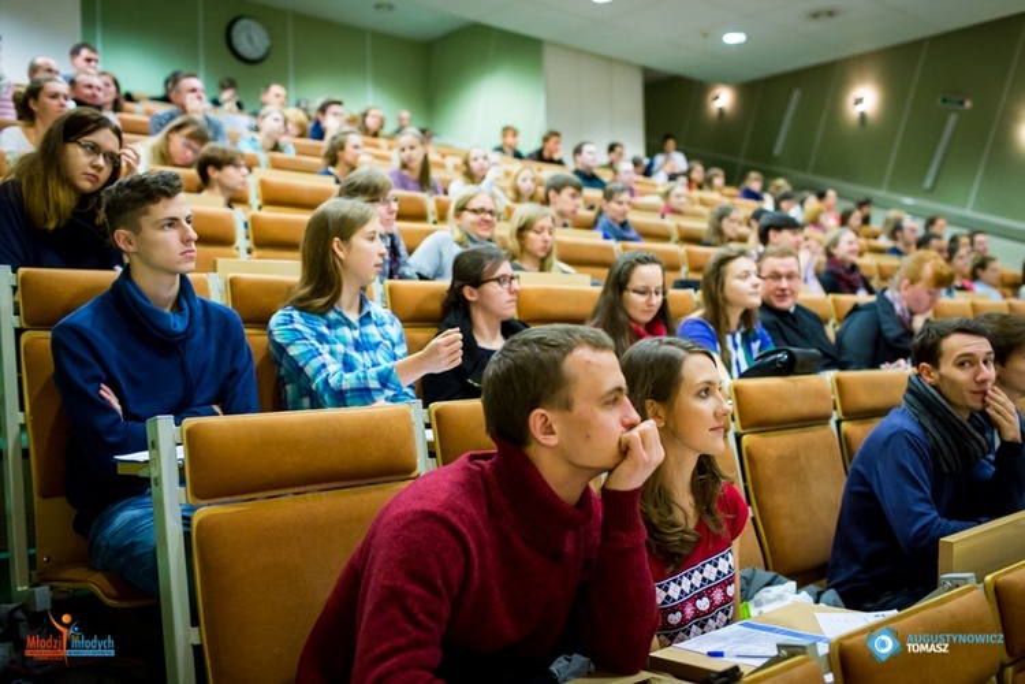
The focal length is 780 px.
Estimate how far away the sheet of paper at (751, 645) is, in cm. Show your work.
Edges: (674, 645), (828, 639)
Physical size ≈ 21.0 cm
Apparent size = √((828 − 674)² + (645 − 639)²) = 154 px
Distance = focal length × physical size / apparent size = 780 × 21.0 / 154 = 106.4 cm
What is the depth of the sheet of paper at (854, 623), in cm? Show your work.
Edges: (814, 617), (897, 613)
Physical size ≈ 12.1 cm
Apparent size = √((897 − 814)² + (617 − 613)²) = 83 px
Distance = focal length × physical size / apparent size = 780 × 12.1 / 83 = 113.7 cm
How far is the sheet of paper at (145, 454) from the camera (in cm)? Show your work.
Edges: (113, 457), (184, 457)
Physical size ≈ 11.6 cm
Apparent size = 184 − 113 = 71 px
Distance = focal length × physical size / apparent size = 780 × 11.6 / 71 = 127.4 cm
